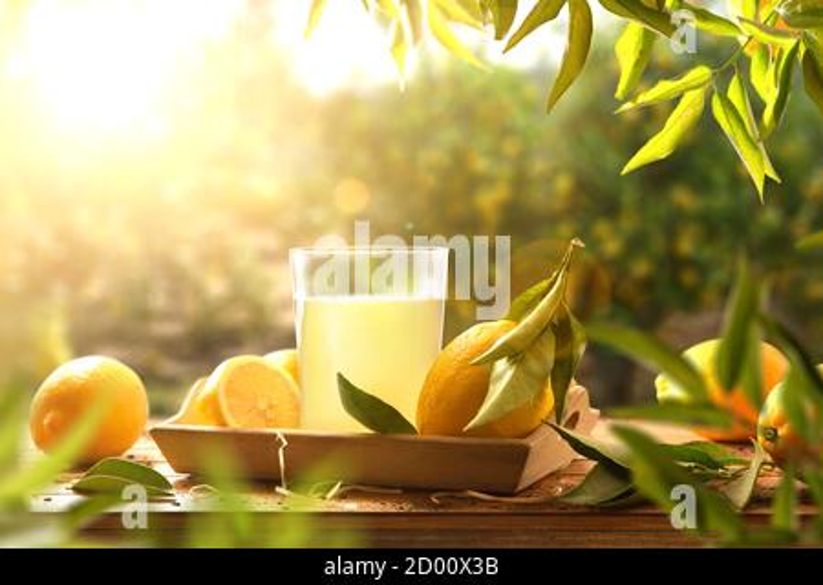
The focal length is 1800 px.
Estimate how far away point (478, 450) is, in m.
0.938
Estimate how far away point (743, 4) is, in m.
0.927
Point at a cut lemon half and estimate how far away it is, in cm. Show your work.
Pixel: (255, 393)
Endpoints: (211, 375), (299, 414)
Size in the image = sqrt((299 - 211)^2 + (414 - 375)^2) = 96 px
Physical size: about 5.7 cm
Distance = focal length * physical size / size in the image = 1800 * 5.7 / 96 = 106.9 cm
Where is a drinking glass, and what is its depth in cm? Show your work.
Pixel: (366, 326)
Endpoints: (324, 428), (397, 247)
Size in the image = sqrt((397 - 324)^2 + (428 - 247)^2) = 195 px
Physical size: about 11.5 cm
Distance = focal length * physical size / size in the image = 1800 * 11.5 / 195 = 106.2 cm
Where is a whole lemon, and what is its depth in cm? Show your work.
Pixel: (470, 390)
Endpoints: (430, 370), (540, 423)
Size in the image = sqrt((540 - 430)^2 + (423 - 370)^2) = 122 px
Physical size: about 6.5 cm
Distance = focal length * physical size / size in the image = 1800 * 6.5 / 122 = 95.9 cm
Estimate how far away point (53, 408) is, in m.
1.061
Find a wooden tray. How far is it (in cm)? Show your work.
Pixel: (381, 456)
Endpoints: (158, 445), (575, 456)
Size in the image = sqrt((575 - 158)^2 + (456 - 445)^2) = 417 px
Physical size: about 22.3 cm
Distance = focal length * physical size / size in the image = 1800 * 22.3 / 417 = 96.3 cm
